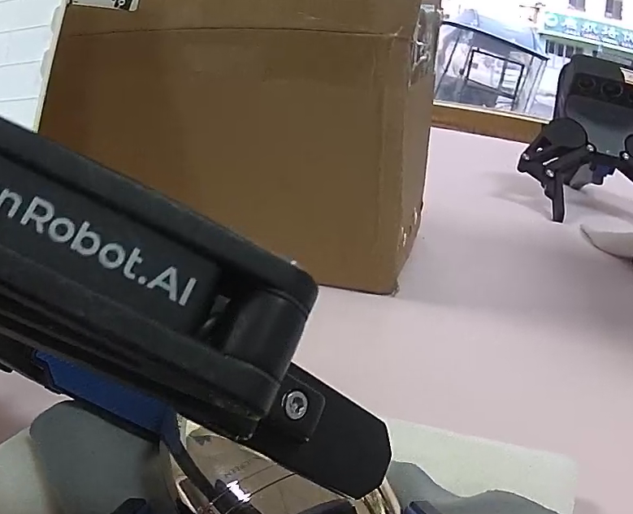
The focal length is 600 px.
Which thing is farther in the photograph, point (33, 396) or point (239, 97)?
point (239, 97)

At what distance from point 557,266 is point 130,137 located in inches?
11.69

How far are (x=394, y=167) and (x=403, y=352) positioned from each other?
94 mm

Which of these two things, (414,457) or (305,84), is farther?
(305,84)

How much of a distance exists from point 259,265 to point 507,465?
0.440ft

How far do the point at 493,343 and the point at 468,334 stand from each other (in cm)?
1.5

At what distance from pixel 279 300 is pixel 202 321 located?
0.011 metres

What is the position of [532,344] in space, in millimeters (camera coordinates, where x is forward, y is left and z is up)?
(299, -113, -42)

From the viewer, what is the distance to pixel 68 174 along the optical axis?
0.070 metres

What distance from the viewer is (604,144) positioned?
557 millimetres

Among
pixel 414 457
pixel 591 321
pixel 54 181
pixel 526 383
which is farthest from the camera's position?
pixel 591 321

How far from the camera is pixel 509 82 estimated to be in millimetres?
3577

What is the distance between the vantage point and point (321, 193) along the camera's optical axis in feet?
1.059

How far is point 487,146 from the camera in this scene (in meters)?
0.835

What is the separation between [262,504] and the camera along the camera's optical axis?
0.115 meters

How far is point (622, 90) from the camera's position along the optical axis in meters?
0.543

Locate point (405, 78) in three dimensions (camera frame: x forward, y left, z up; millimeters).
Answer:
(289, -44, 89)

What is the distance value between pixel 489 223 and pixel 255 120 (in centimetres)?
25.1

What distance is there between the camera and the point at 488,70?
11.743 ft

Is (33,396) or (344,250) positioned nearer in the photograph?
(33,396)

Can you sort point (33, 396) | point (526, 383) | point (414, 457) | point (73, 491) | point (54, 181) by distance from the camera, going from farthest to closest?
point (526, 383) → point (33, 396) → point (414, 457) → point (73, 491) → point (54, 181)

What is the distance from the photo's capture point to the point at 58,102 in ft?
1.111

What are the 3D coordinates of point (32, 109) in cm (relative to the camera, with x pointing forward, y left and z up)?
(25.7, 13.0, 7.4)
